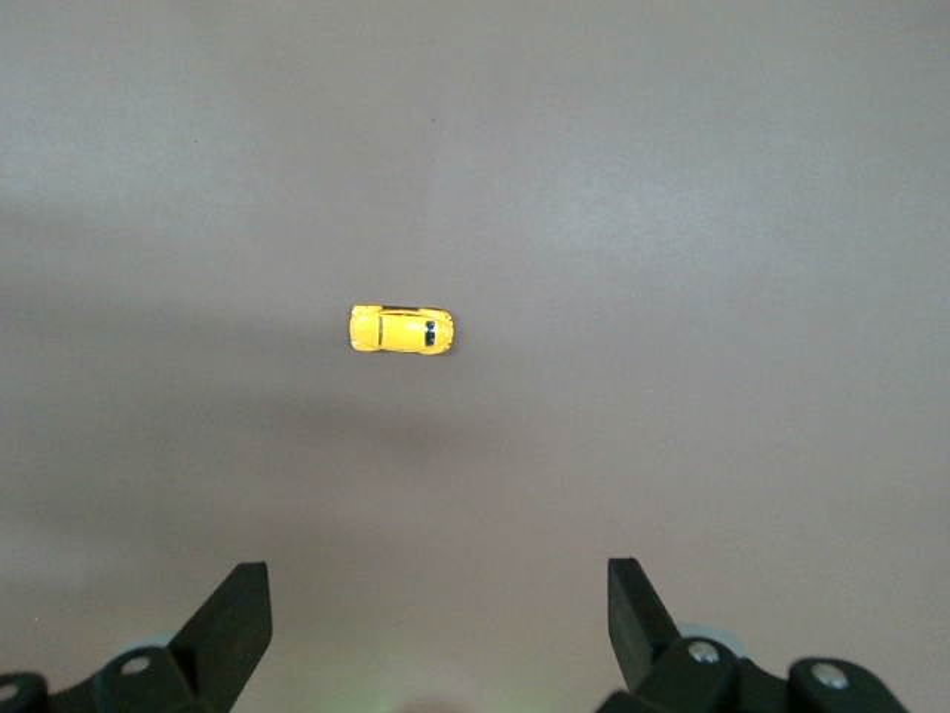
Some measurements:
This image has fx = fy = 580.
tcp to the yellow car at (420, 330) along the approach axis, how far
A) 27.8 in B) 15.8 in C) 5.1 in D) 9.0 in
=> B
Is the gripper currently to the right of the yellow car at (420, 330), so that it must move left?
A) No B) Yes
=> B
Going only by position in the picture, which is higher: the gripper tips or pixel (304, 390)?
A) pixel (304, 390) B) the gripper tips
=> A
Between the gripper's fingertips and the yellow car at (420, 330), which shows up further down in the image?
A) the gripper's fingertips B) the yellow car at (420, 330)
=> A
